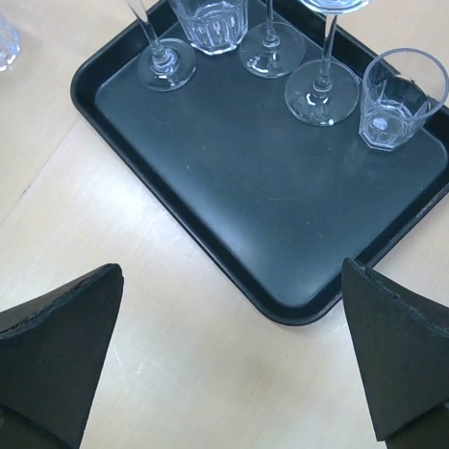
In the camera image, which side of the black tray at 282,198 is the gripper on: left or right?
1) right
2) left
2
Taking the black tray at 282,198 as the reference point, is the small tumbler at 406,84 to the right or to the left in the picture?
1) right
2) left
1
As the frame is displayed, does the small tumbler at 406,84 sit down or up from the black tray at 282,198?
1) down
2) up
2
